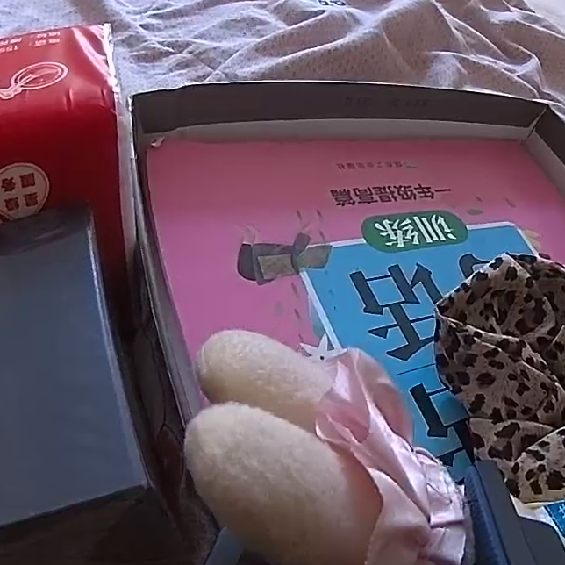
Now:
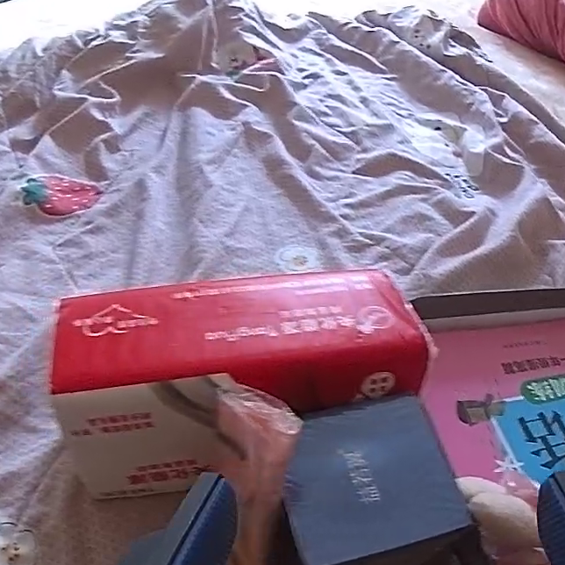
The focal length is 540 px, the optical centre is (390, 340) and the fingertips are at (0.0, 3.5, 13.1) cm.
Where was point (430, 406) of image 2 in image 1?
[157, 241]
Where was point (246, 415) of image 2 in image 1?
out of view
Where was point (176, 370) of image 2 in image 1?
out of view
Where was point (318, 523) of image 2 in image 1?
out of view
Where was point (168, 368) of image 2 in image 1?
out of view
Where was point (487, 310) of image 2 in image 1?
[312, 113]
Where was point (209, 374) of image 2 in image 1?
out of view
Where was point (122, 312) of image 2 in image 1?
out of view
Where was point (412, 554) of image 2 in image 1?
[47, 540]
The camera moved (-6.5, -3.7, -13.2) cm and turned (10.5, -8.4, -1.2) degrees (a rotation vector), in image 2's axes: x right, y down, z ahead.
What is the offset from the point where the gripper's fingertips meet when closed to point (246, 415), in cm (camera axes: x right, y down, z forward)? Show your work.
In image 1: out of view, so can't triangulate
Estimated depth ~ 20.0 cm
Right of the camera ~ -5.5 cm
Down from the camera ~ 2.9 cm
Offset = (right, down, depth) - fingertips = (-5.5, 2.9, 20.0) - (0.0, 3.5, 13.1) = (-5.5, -0.6, 6.9) cm
Would the fingertips close on that exact spot? no
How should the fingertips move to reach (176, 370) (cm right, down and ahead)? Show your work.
In image 1: out of view, so can't triangulate
Estimated depth ~ 21.0 cm
Right of the camera ~ -8.8 cm
Down from the camera ~ 1.3 cm
Offset = (right, down, depth) - fingertips = (-8.8, 1.3, 21.0) - (0.0, 3.5, 13.1) = (-8.8, -2.2, 7.9) cm
Would the fingertips close on that exact spot? no
